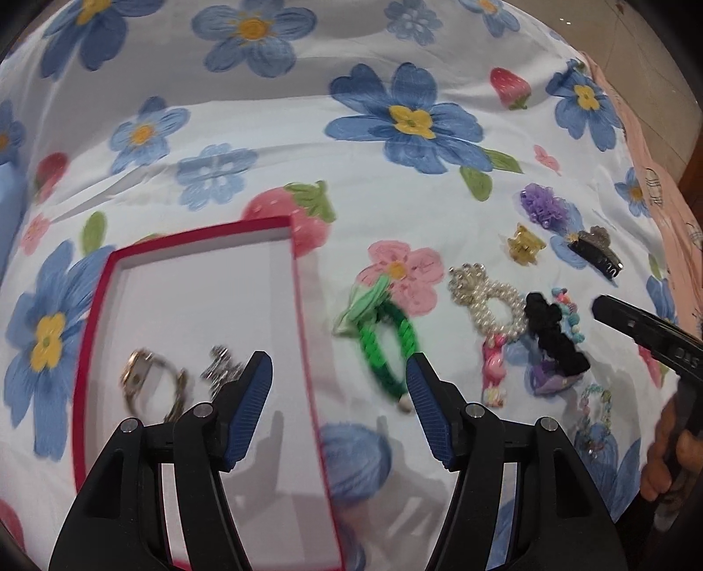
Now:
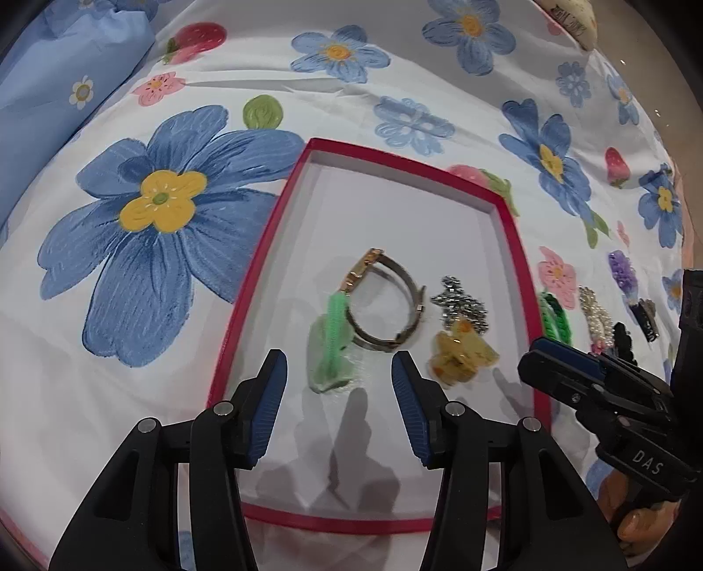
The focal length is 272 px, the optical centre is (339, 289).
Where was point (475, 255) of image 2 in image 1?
[255, 306]
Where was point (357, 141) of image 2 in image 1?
[159, 225]
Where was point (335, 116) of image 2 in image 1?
[144, 206]
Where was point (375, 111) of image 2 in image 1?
[177, 180]
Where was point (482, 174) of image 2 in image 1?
[286, 191]
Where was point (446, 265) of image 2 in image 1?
[217, 334]
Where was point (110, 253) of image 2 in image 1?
[33, 389]
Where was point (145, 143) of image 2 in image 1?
[33, 294]
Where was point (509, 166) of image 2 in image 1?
[333, 158]
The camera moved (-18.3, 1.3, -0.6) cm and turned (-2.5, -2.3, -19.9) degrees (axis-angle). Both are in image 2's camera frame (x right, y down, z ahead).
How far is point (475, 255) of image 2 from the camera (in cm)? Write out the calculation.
In image 1: (255, 306)
Lens distortion: too large to triangulate
Depth ~ 22.4 cm
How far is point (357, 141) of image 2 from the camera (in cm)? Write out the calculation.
In image 1: (159, 225)
Lens distortion: too large to triangulate
Depth ~ 27.4 cm
